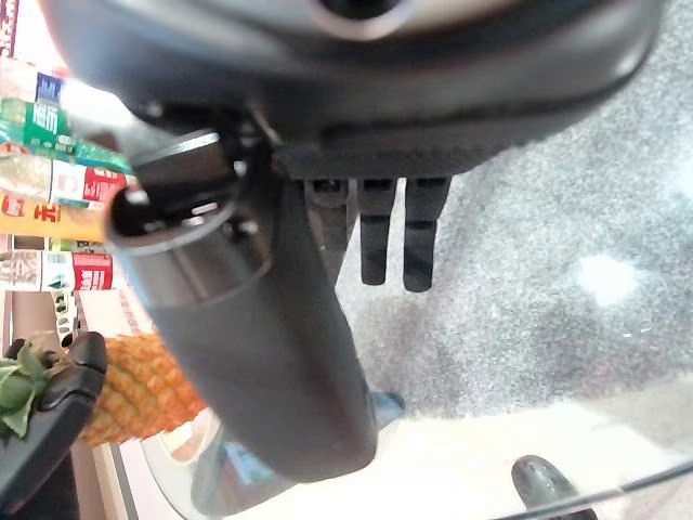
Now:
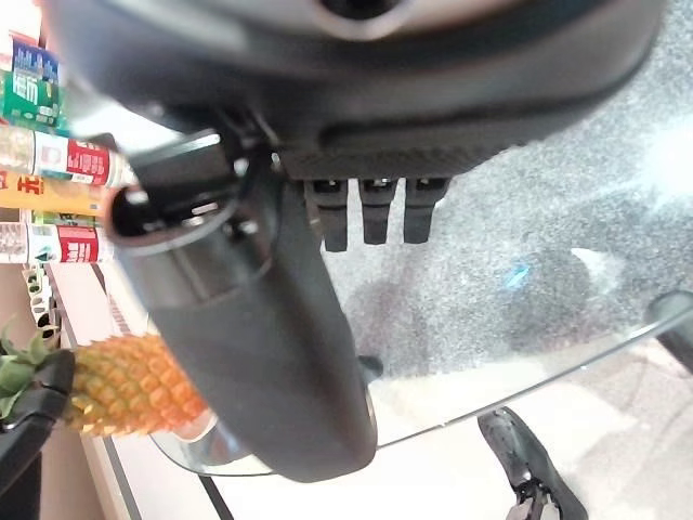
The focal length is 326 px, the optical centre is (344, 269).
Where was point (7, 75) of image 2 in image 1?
[28, 105]
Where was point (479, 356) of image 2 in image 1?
[514, 400]
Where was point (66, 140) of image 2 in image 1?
[84, 168]
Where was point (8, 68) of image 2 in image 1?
[29, 99]
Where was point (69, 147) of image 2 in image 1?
[87, 176]
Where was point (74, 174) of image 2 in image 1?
[90, 202]
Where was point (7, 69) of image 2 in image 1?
[28, 100]
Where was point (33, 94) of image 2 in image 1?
[52, 124]
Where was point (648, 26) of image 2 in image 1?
on the gripper
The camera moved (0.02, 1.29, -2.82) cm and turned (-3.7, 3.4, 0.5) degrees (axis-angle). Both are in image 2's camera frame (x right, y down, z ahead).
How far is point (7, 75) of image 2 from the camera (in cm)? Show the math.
Match in image 1: (28, 105)
Lens distortion: too large to triangulate
Estimated depth ≈ 33.9 cm
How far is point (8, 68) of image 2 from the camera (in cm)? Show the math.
Match in image 1: (29, 99)
Lens distortion: too large to triangulate
Estimated depth ≈ 35.2 cm
